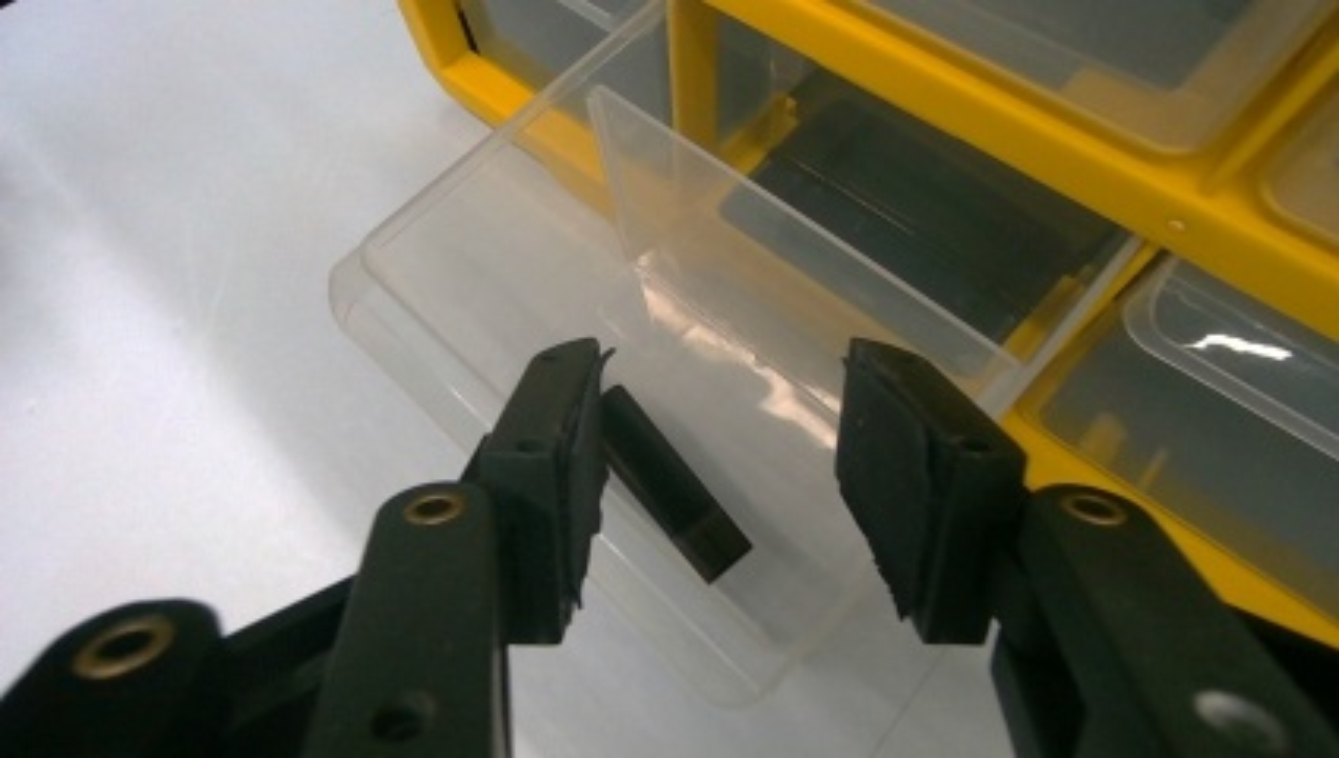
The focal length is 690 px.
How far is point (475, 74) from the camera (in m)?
0.28
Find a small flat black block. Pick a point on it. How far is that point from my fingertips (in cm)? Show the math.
Where the fingertips would meet: pixel (722, 418), depth: about 11.2 cm
Small flat black block: pixel (680, 487), depth: about 20.6 cm
Ahead = object depth - fingertip depth = 20.6 - 11.2 = 9.4 cm
Right of the fingertips: about -0.5 cm
Down from the fingertips: about 2.6 cm
Straight-line distance = sqrt(ahead^2 + right^2 + down^2) = sqrt(9.4^2 + (-0.5)^2 + 2.6^2) = 9.8 cm
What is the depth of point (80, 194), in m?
0.29
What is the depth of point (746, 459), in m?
0.22
